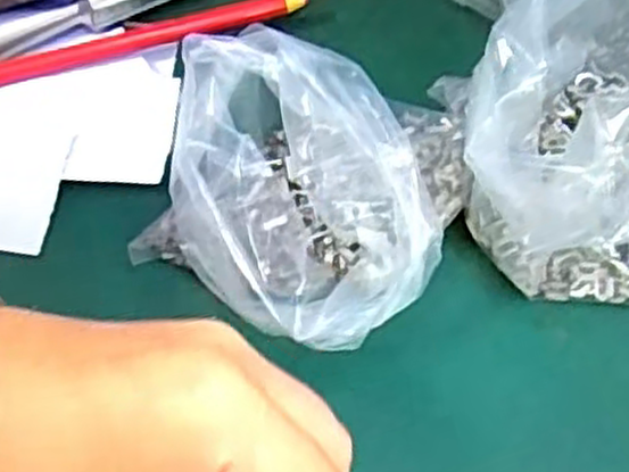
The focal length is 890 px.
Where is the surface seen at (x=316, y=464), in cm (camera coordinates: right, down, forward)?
(0.0, 5.6, 22.1)

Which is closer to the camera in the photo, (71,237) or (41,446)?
(41,446)

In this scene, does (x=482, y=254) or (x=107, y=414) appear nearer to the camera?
(x=107, y=414)

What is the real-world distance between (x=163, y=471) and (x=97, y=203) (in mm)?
152

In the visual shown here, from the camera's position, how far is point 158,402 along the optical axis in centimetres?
20.4

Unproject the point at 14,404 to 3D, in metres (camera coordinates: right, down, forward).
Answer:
(-0.068, 0.038, 0.200)

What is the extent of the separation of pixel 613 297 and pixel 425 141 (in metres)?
0.09

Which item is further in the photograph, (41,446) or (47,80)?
(47,80)

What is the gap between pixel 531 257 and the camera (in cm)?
31.1

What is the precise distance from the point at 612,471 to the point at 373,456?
0.08 metres

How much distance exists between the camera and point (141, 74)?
37.3 centimetres

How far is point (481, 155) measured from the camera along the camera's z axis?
0.28 metres

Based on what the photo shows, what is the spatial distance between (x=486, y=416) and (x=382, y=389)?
0.04 m

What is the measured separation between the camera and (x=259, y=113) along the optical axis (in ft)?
1.06

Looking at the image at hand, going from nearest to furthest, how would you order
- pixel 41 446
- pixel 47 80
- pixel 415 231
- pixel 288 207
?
pixel 41 446 → pixel 415 231 → pixel 288 207 → pixel 47 80

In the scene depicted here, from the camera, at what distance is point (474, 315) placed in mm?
314

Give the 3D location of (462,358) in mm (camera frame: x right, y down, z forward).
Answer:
(50, 42, 305)

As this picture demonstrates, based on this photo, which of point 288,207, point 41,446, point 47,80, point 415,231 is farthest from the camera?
point 47,80

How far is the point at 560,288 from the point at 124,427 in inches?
6.83

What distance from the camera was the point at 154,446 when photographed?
0.20 m

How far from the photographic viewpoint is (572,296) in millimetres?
315

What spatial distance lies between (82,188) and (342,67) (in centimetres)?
10.9

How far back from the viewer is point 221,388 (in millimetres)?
207
